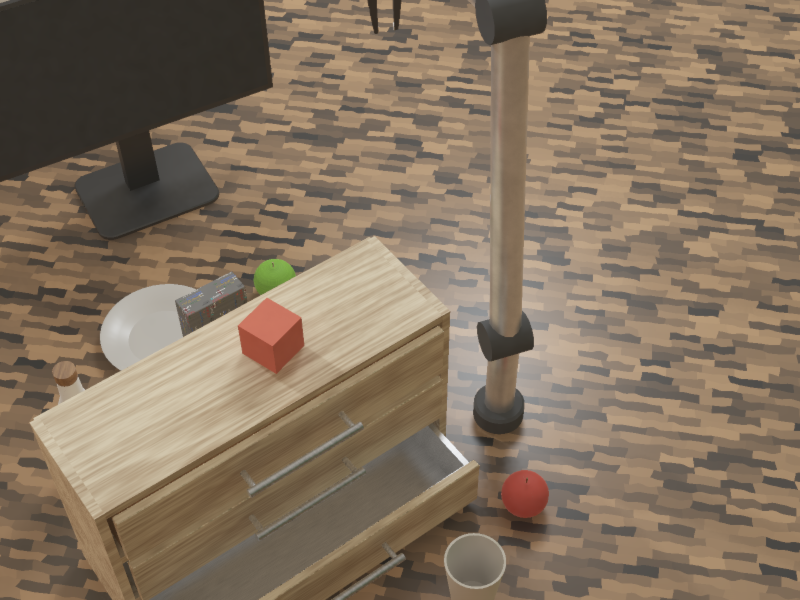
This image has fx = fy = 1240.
depth from camera for the cup at x=474, y=567
[m]
=> 1.66 m
I'm wondering how far pixel x=202, y=367 is from the monitor at x=124, y=93. [m]
=> 0.67 m
How far off is the monitor at x=124, y=93 from whoever took this picture (m)?
=> 2.01 m
what's the real distance the cube at x=271, y=335 to the cup at x=474, y=567
[m]
=> 0.44 m
Could you estimate how far the cube at x=271, y=335 is from the camera (m)?
=> 1.49 m
Report the depth value at pixel x=494, y=347. [m]
=> 1.69 m
